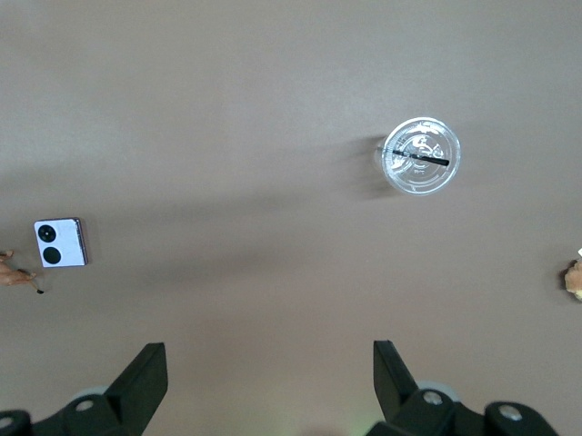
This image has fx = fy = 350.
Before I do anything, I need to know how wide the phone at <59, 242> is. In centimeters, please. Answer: Best guess: 8.0 centimeters.
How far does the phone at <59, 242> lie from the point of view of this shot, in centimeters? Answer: Estimated at 60.6 centimeters.
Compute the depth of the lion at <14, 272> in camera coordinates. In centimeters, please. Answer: Close to 60.5 centimeters.
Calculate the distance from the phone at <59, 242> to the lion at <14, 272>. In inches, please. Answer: Just about 3.7 inches.
